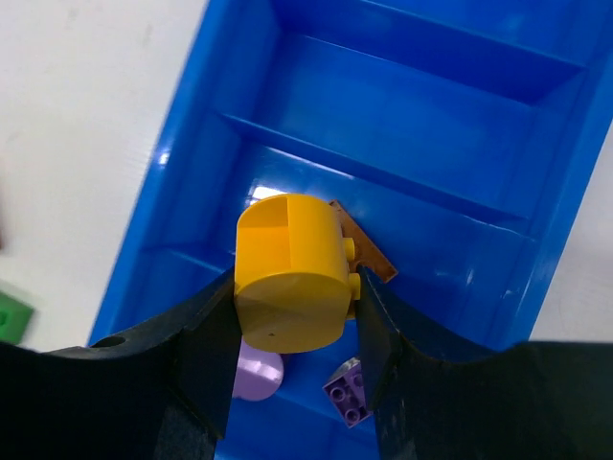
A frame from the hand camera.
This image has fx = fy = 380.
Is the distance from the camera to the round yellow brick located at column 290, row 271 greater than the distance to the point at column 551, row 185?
Nope

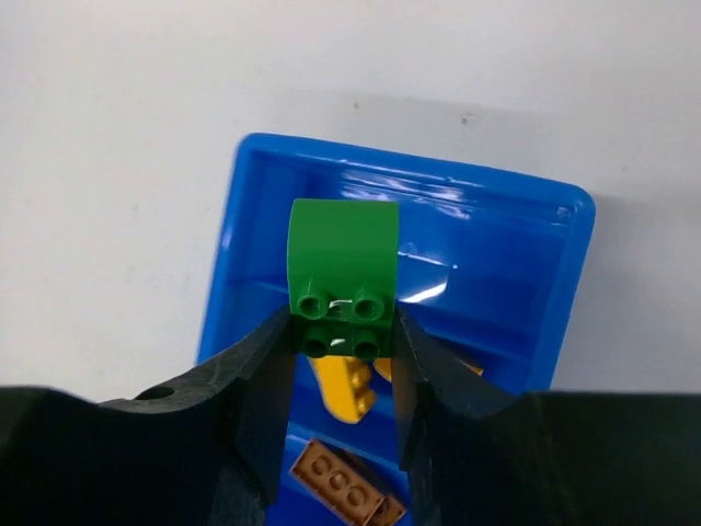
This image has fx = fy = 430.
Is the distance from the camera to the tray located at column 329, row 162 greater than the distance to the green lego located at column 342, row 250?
Yep

